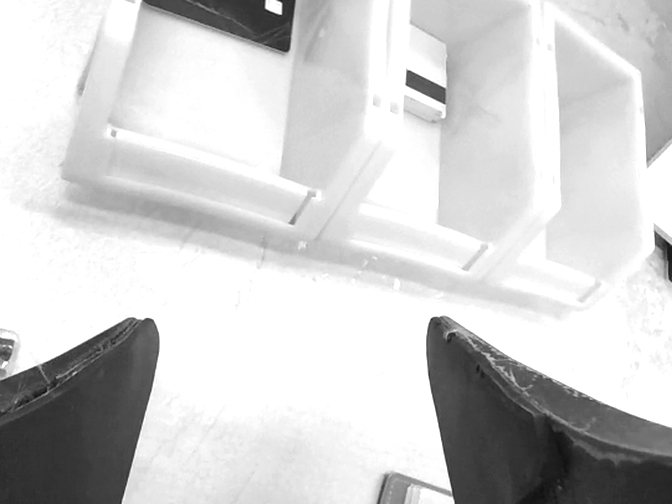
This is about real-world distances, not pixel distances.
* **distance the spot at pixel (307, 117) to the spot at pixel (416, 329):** 148 mm
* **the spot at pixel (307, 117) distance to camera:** 281 mm
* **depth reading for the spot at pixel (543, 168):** 304 mm
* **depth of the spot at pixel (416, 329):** 338 mm
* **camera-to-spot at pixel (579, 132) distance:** 422 mm
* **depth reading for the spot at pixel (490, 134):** 335 mm
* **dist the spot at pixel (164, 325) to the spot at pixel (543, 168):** 221 mm
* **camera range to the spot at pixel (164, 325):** 247 mm
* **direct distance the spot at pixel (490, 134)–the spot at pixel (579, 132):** 130 mm
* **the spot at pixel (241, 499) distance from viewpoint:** 257 mm
